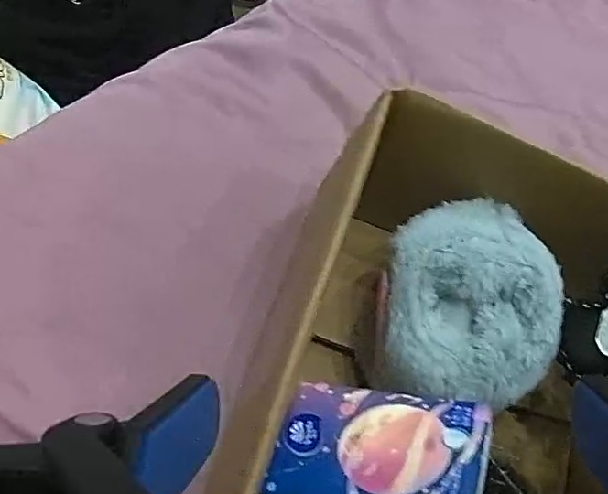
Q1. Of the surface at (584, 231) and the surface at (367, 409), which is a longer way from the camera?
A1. The surface at (584, 231)

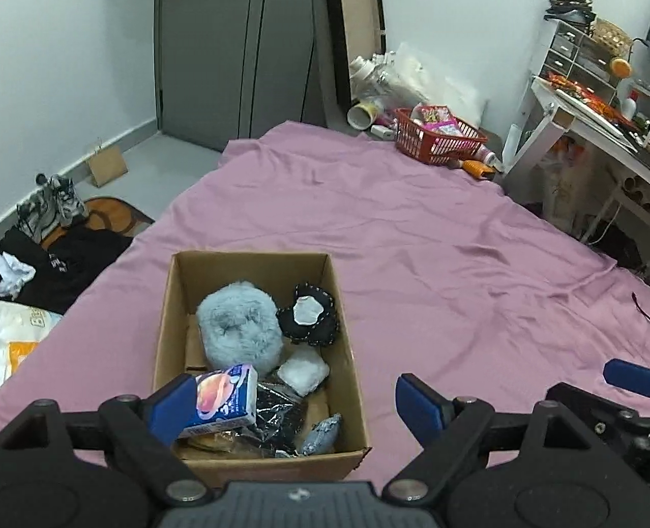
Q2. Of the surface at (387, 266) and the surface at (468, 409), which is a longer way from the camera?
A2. The surface at (387, 266)

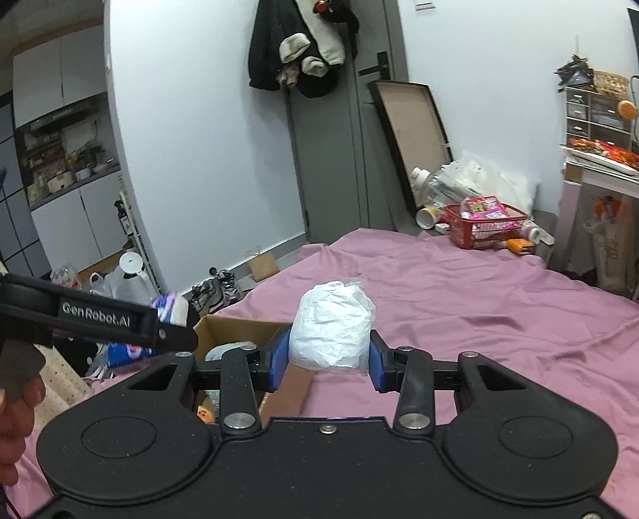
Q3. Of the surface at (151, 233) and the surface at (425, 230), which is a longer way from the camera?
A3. The surface at (151, 233)

